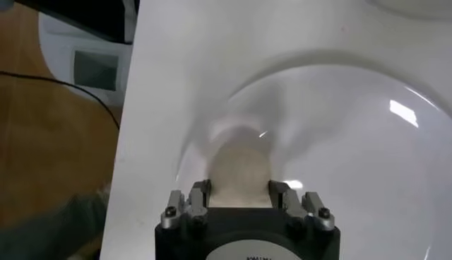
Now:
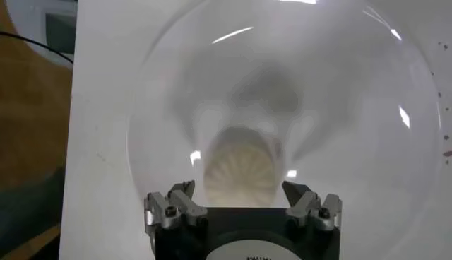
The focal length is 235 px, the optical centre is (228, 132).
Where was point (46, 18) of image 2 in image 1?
[76, 55]
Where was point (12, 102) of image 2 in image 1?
[34, 129]
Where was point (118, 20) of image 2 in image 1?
[166, 90]
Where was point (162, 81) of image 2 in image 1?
[210, 154]
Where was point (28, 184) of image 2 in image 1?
[45, 215]
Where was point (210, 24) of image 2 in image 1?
[259, 101]
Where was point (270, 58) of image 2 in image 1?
[316, 133]
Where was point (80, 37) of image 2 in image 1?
[129, 104]
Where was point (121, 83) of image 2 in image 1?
[166, 149]
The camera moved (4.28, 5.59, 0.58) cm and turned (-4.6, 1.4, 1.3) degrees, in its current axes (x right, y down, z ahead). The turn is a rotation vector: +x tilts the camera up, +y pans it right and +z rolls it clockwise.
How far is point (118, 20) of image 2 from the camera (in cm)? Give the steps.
In image 1: (166, 90)
Lens distortion: small
With the camera's turn undone = (166, 90) rotated by (4.6, -1.4, -1.3) degrees = (157, 71)
Shift in y = 71 − 20 = 51 px
Pixels from centre = 71 − 132 = -61 px
Depth = (focal length × move down − pixels from centre × move ahead) / shift = (235 × 5.59 − (-61) × 0.58) / 51 = (1313.65 − (-35.38)) / 51 = 1349.03 / 51 = 26.5 cm
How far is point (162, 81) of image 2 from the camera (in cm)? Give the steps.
In image 1: (210, 154)
Lens distortion: small
With the camera's turn undone = (210, 154) rotated by (4.6, -1.4, -1.3) degrees = (205, 136)
Shift in y = 136 − 81 = 55 px
Pixels from centre = 136 − 132 = 4 px
Depth = (focal length × move down − pixels from centre × move ahead) / shift = (235 × 5.59 − 4 × 0.58) / 55 = (1313.65 − 2.32) / 55 = 1311.33 / 55 = 23.8 cm
